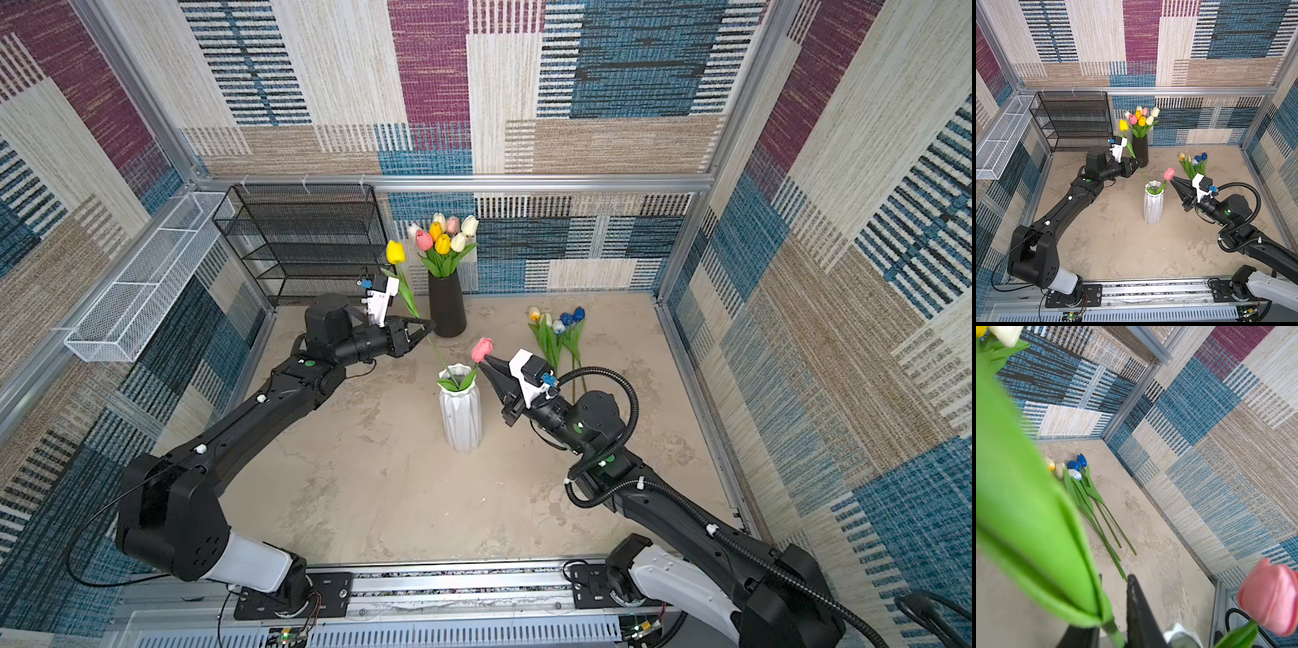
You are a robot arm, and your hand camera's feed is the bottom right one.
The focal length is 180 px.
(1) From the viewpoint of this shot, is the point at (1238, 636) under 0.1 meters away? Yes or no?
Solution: No.
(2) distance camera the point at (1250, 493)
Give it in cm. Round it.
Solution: 66 centimeters.
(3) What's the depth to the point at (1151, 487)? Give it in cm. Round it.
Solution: 82 centimeters.
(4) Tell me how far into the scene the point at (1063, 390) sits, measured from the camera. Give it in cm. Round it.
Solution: 48 centimeters.
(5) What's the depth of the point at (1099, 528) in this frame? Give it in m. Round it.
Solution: 0.49 meters.
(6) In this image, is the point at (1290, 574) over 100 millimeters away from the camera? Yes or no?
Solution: Yes.
